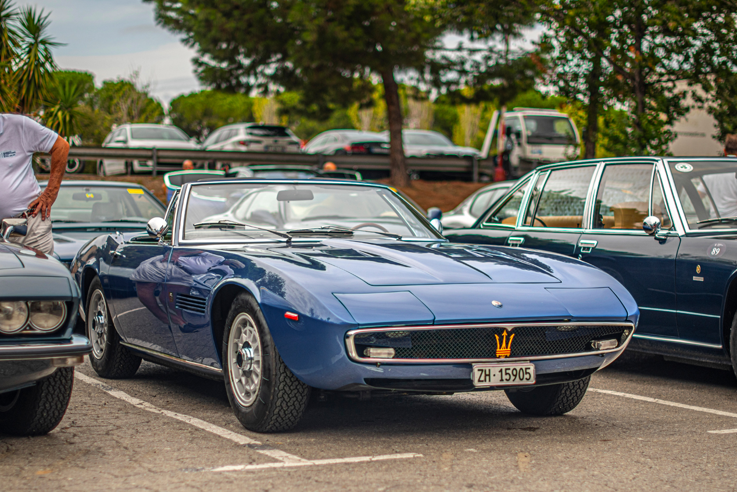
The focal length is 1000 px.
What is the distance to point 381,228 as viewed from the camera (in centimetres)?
640

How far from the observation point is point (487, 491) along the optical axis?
406cm

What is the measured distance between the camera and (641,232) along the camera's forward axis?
24.4 feet

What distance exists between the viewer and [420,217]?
22.0ft

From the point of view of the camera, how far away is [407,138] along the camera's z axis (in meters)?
30.2

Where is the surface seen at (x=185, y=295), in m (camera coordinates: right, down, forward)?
(-1.05, 0.28, 5.73)

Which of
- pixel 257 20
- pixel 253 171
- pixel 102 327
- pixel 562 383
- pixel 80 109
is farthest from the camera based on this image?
pixel 257 20

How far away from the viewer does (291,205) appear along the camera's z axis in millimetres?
6398

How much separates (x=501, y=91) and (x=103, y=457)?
931 inches

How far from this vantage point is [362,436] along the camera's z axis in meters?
5.13

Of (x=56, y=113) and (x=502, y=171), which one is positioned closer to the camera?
(x=56, y=113)

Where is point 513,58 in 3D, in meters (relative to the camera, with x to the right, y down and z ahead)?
(3.80, -4.91, 26.38)

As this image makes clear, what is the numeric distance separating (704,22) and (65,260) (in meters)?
11.0

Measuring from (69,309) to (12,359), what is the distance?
0.36 meters

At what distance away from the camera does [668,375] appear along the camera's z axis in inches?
307

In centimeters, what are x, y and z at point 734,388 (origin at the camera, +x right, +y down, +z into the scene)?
(260, 101, 711)

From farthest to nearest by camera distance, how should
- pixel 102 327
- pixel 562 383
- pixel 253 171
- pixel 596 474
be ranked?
pixel 253 171 → pixel 102 327 → pixel 562 383 → pixel 596 474

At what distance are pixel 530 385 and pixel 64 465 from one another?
2228 mm

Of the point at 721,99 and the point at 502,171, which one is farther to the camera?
the point at 502,171

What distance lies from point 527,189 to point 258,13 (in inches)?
652

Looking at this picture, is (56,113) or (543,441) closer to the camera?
(543,441)

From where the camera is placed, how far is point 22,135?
6.94 m

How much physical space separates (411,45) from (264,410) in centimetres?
2039
